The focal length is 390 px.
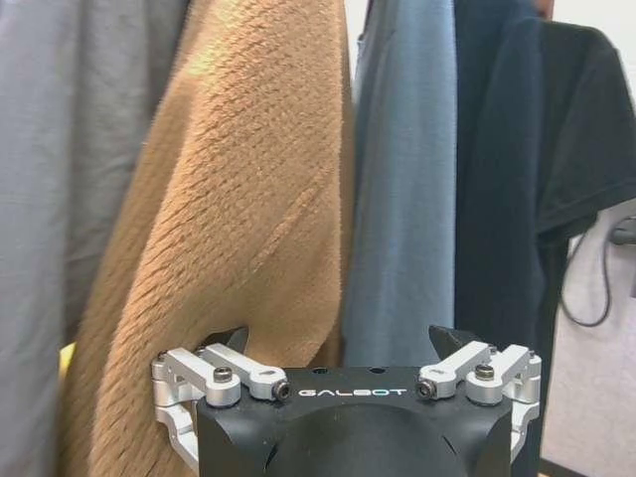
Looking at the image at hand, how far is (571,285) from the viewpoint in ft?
4.17
